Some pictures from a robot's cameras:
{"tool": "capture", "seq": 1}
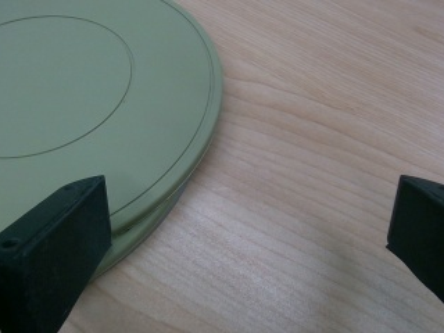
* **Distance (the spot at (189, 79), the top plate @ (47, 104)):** 5.8 centimetres
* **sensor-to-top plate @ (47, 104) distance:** 11.0 centimetres
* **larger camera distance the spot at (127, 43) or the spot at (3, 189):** The spot at (127, 43)
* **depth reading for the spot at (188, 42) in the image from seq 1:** 14.6 centimetres
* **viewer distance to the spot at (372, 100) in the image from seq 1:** 15.4 centimetres
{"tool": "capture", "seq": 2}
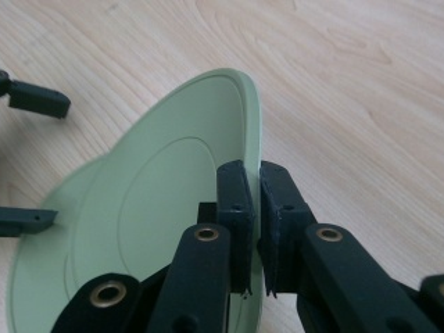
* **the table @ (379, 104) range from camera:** 22.3 centimetres
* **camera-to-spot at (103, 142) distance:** 24.1 centimetres
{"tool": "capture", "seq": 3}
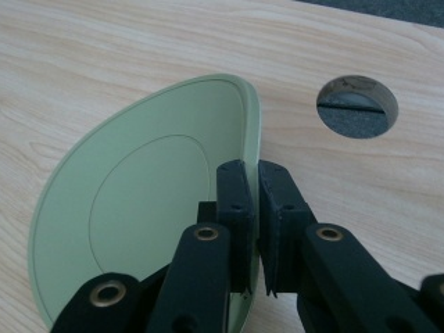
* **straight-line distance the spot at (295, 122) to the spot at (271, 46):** 6.9 centimetres
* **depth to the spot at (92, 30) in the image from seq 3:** 25.4 centimetres
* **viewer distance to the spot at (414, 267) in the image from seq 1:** 7.7 centimetres
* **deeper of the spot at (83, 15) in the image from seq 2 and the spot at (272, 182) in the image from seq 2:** The spot at (83, 15) in the image from seq 2
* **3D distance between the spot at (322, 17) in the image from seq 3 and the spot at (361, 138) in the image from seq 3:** 10.5 centimetres
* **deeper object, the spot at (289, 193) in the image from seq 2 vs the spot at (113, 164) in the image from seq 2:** The spot at (113, 164) in the image from seq 2
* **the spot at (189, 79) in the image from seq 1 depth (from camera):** 13.6 centimetres
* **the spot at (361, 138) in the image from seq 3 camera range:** 19.1 centimetres
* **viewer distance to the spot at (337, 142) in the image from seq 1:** 14.0 centimetres
